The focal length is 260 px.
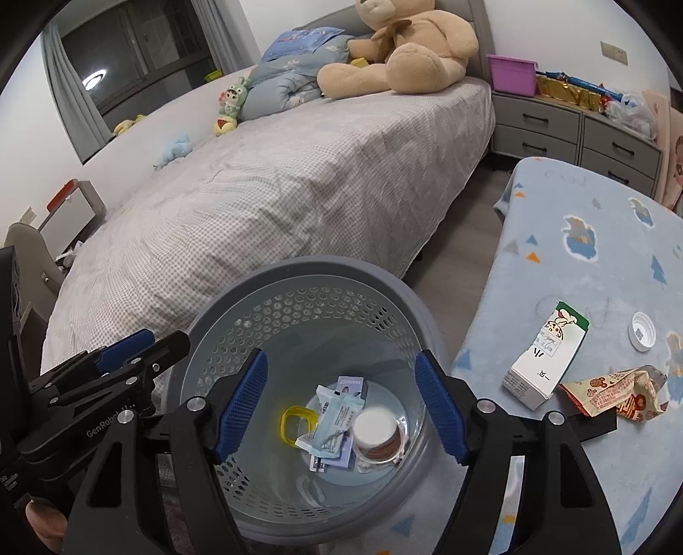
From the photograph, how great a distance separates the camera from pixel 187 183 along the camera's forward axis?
0.55m

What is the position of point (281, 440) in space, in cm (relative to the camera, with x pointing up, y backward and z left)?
(-24.0, -35.0, 9.3)

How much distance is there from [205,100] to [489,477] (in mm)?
1986

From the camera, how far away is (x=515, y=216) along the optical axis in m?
0.27

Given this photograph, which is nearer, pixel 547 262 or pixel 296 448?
pixel 547 262

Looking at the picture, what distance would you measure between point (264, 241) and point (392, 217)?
1.003 feet

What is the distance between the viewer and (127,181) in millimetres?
1085

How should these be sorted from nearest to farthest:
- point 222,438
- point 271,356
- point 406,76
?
point 222,438 → point 271,356 → point 406,76

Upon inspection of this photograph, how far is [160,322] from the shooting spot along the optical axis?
0.28 metres

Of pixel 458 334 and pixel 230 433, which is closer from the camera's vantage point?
pixel 230 433

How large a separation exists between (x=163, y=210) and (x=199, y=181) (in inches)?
4.30

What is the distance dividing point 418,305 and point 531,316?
0.355ft

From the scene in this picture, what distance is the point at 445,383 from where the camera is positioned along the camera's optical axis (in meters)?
0.09

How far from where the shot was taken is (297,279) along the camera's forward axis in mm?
281

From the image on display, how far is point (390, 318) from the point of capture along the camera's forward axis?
0.24 metres

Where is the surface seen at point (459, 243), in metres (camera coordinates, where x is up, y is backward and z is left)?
(0.148, -0.852, -0.412)

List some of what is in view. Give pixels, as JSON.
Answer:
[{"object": "paper cup", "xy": [378, 431]}]

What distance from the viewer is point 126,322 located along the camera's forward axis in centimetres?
25.3
